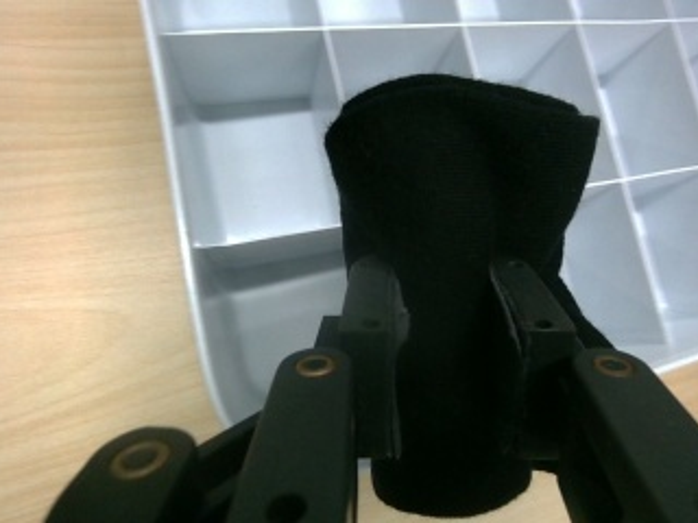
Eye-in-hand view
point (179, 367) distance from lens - 21 cm.
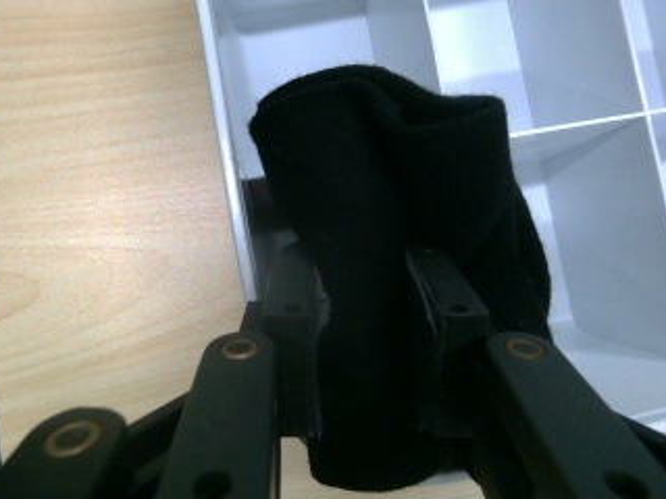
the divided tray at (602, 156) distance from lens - 16 cm.
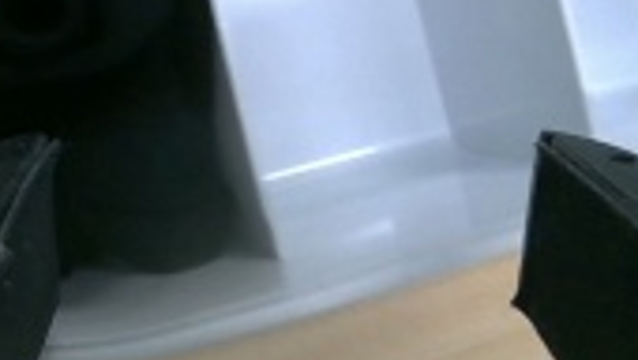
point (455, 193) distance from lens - 16 cm.
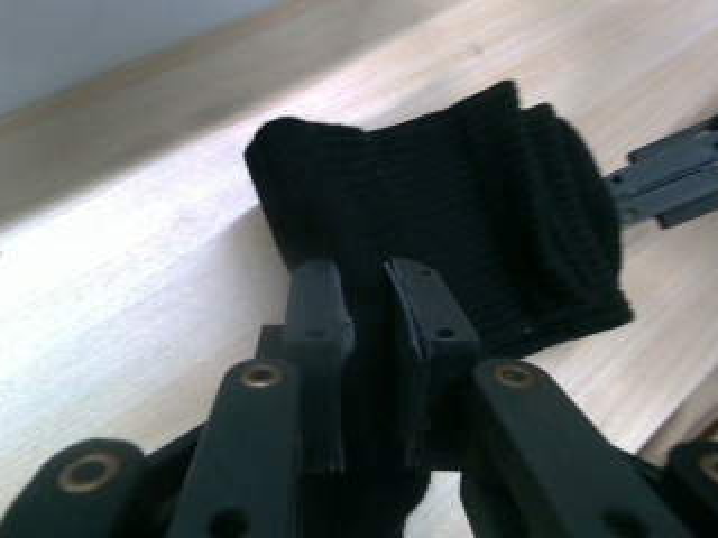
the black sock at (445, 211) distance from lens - 13 cm.
